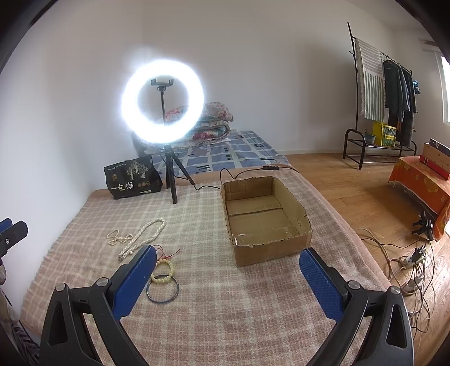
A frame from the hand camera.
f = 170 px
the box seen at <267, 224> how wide Around 0.194 m, I'd say.
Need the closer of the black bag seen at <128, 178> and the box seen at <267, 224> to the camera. The box is closer.
